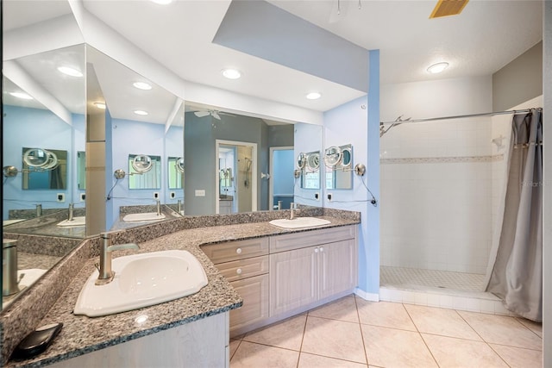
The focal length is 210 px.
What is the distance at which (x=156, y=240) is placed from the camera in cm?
155

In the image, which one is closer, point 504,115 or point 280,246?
point 280,246

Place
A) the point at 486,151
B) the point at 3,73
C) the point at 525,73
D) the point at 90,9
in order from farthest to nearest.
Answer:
the point at 486,151 > the point at 525,73 > the point at 90,9 > the point at 3,73

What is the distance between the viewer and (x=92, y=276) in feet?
3.00

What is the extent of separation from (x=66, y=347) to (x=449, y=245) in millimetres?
3519

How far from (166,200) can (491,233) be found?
11.9ft

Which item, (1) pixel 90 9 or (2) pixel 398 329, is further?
(2) pixel 398 329

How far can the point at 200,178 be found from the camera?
2.05 meters

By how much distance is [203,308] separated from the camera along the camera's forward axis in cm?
72

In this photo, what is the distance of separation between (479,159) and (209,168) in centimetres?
321

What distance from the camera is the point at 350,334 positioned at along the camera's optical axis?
5.68 ft

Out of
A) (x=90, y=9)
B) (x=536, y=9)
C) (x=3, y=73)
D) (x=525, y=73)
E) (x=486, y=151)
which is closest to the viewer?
(x=3, y=73)

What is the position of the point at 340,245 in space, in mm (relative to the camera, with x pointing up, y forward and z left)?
(-622, 2180, -652)

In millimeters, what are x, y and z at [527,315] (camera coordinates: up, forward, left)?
(-1117, 1816, -2127)

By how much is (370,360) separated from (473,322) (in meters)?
1.15

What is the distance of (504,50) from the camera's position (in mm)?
2180

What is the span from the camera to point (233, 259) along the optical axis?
5.31ft

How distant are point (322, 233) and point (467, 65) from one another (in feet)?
8.38

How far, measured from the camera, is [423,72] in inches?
103

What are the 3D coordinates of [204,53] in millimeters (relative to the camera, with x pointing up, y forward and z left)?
(944, 1556, 516)

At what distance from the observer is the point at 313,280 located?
6.59 ft

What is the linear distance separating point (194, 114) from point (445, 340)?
2.82m

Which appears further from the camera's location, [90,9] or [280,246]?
[280,246]
